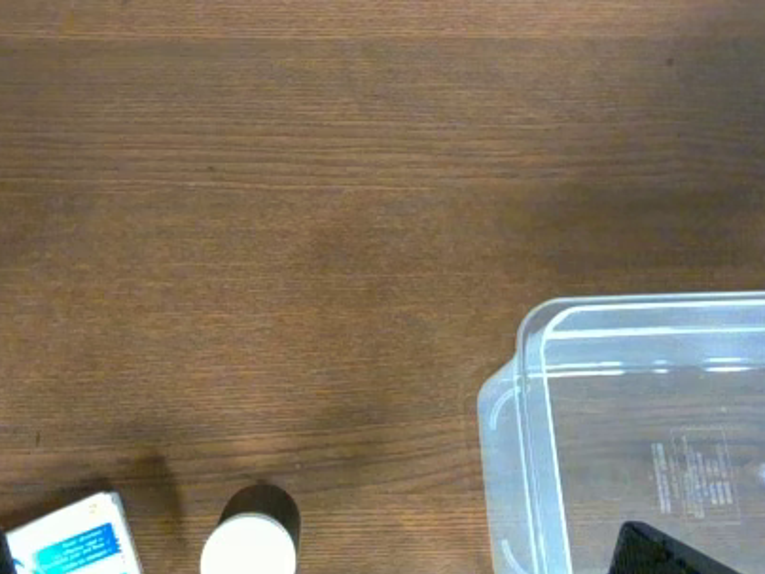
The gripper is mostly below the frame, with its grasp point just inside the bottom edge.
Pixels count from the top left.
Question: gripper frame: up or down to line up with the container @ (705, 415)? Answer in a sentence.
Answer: You'd move down.

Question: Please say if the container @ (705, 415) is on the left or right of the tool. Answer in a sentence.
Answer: I'd say right.

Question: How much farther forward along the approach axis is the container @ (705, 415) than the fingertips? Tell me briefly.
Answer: Roughly 20.5cm ahead of the tips.

